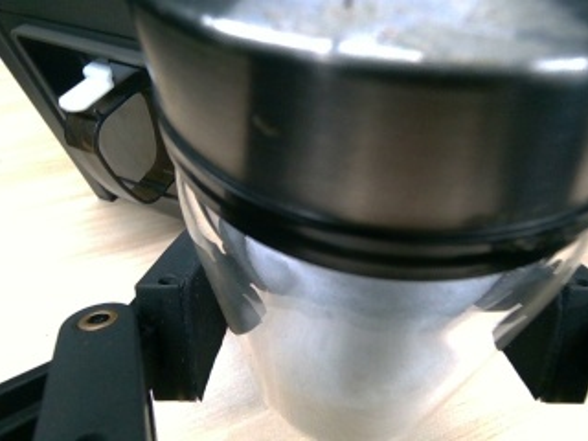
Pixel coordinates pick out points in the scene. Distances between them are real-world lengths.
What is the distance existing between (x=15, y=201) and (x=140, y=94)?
6.64 inches

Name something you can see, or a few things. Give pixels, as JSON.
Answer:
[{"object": "steel tumbler", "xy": [370, 239]}]

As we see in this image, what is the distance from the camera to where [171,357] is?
0.075m

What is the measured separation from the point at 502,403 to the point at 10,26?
0.873ft

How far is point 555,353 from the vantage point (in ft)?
0.235

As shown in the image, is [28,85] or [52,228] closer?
[28,85]

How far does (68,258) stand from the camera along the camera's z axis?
0.792 ft

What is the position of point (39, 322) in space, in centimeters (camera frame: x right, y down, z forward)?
(-13.3, 5.4, 21.5)

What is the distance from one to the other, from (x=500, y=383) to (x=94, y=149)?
20.4 centimetres

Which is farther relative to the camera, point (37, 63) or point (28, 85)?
point (28, 85)

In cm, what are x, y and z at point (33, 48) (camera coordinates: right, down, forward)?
(-10.9, -7.2, 17.2)

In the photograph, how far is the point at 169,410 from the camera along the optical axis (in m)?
0.183

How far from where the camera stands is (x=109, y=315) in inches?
2.68

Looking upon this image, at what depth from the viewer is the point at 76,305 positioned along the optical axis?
8.68 inches

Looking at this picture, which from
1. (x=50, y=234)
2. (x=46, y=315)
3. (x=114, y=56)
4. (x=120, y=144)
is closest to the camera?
(x=114, y=56)

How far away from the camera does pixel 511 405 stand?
17.2cm

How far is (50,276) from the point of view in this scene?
0.234m

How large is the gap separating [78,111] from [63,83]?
0.052m
